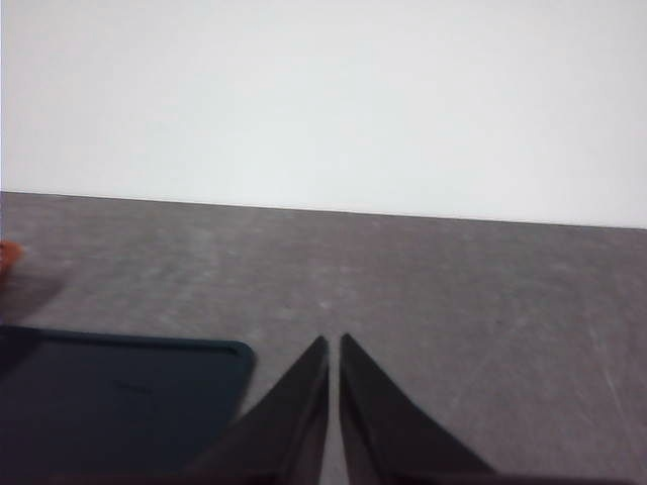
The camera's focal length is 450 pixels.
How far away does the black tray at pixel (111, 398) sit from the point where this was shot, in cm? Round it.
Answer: Around 36 centimeters
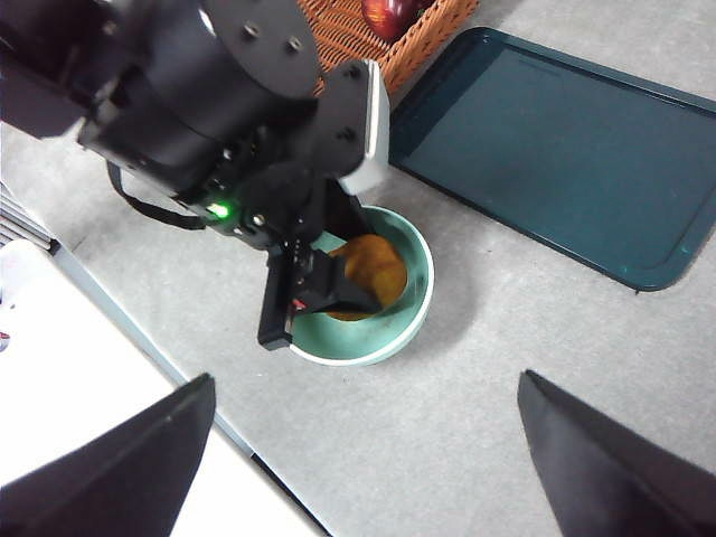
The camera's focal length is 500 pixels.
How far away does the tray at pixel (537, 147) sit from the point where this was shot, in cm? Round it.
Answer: Around 41 centimeters
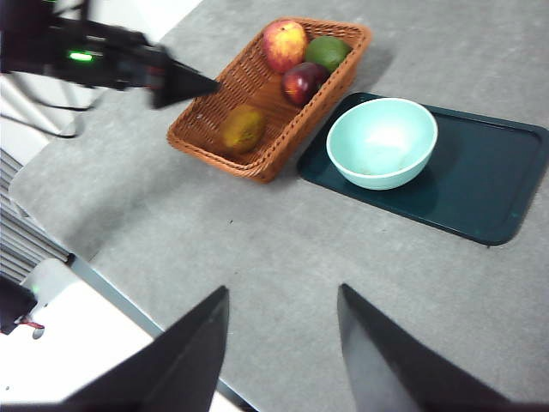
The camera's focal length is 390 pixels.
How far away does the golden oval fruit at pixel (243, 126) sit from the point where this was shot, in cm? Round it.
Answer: Around 53 centimeters
